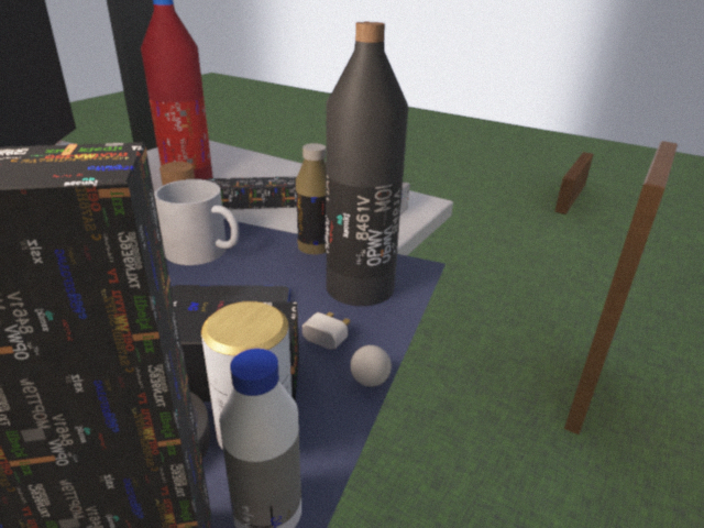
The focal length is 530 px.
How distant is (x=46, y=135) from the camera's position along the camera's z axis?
2.530ft

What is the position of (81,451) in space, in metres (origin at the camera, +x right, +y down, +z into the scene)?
(-0.143, 0.099, 0.280)

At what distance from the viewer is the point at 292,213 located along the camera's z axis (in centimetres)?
86.4

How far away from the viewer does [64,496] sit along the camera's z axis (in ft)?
0.96

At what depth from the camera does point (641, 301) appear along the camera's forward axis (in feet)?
7.64

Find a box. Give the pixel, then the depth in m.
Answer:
[256,193], 0.863 m

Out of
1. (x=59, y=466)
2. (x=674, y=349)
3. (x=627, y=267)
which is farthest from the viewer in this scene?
(x=674, y=349)

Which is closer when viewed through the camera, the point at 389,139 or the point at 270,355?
the point at 270,355

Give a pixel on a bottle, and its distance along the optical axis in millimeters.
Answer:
(261, 444), 332 millimeters

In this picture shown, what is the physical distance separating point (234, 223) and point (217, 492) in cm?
36.3

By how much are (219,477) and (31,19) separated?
2.247ft

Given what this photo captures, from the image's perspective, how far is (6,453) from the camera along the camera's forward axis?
270 mm

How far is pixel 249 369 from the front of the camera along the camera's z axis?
0.33 m

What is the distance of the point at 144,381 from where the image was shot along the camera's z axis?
0.26 metres

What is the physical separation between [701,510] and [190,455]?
5.390 ft

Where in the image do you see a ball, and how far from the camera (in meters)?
(371, 365), 0.501 meters

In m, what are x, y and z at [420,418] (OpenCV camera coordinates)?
(0.223, 0.501, 1.713)

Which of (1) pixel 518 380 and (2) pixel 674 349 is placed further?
(2) pixel 674 349

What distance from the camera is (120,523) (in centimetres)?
31.3

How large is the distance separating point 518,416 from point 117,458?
164.2 centimetres
